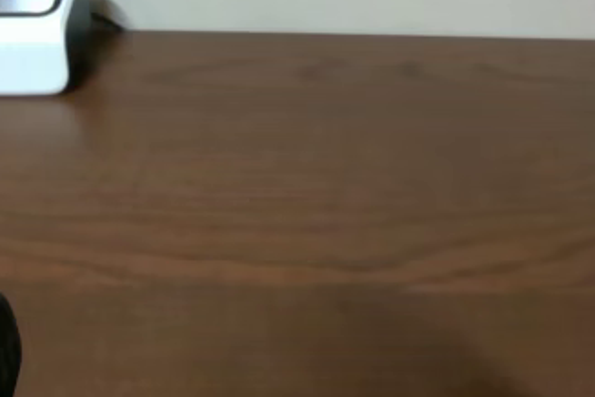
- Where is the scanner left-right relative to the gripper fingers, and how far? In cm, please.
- left: 22.7cm
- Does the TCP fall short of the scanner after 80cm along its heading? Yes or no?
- no
